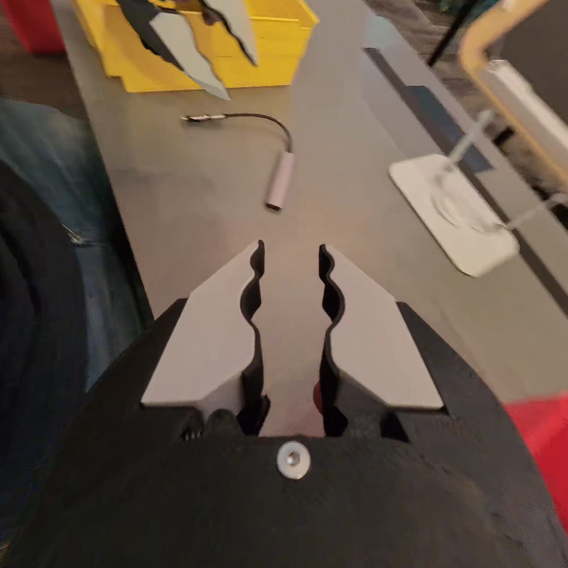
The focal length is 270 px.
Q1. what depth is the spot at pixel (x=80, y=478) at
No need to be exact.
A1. about 0.05 metres

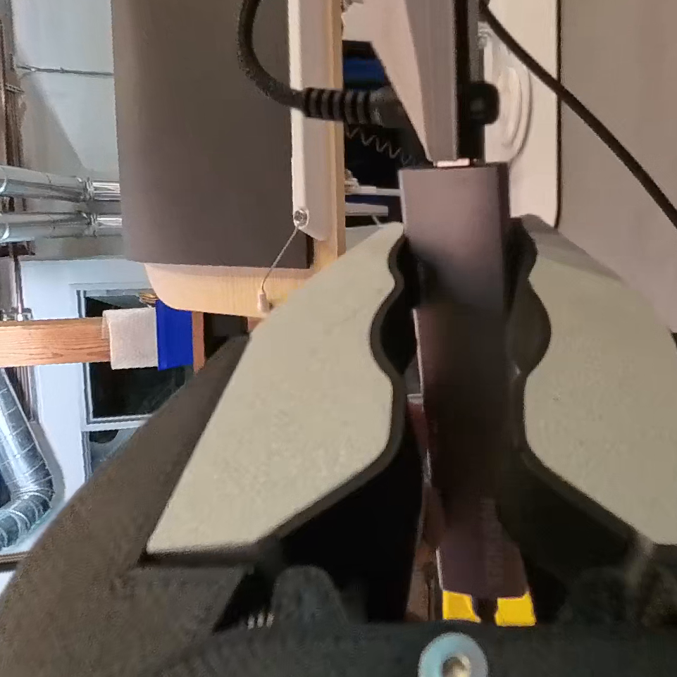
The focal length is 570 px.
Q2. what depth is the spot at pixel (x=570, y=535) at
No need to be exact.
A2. about 0.07 metres

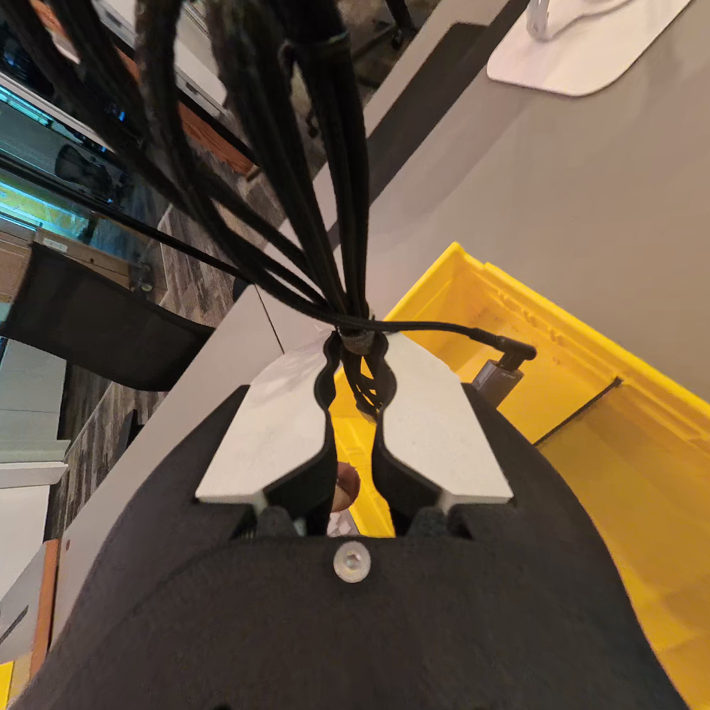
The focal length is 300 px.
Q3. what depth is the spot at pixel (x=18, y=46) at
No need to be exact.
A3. about 3.74 metres

